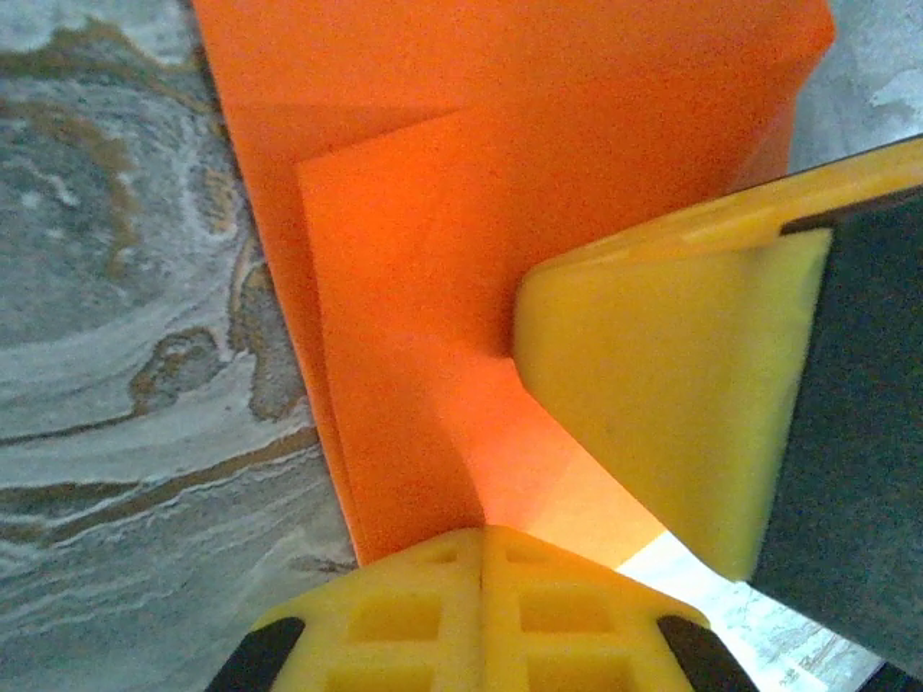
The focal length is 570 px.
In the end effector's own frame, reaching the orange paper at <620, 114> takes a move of 20 mm to the right, 67 mm up and 16 mm forward.
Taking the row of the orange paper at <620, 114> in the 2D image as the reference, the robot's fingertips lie below it.
